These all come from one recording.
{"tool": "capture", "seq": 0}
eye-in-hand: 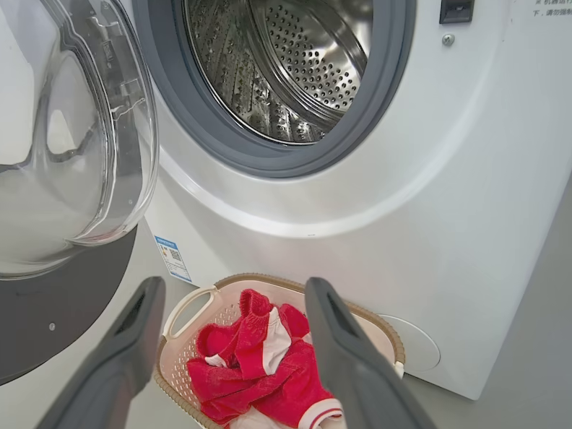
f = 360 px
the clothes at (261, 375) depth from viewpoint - 0.427 m
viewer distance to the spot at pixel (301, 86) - 0.716 m
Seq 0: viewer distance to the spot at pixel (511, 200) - 0.320 m
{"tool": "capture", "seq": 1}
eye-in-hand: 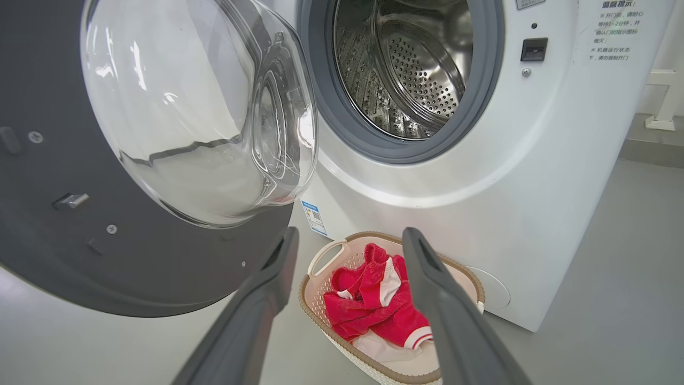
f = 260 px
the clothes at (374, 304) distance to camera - 0.438 m
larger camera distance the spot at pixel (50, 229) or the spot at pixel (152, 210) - the spot at pixel (152, 210)
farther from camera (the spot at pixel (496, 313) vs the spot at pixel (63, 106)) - the spot at pixel (496, 313)
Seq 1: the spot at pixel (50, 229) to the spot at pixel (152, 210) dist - 0.064 m
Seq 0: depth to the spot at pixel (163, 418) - 0.497 m
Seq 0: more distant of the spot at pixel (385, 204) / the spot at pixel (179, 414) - the spot at pixel (179, 414)
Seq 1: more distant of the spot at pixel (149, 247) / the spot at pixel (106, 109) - the spot at pixel (149, 247)
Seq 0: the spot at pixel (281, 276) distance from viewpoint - 0.533 m
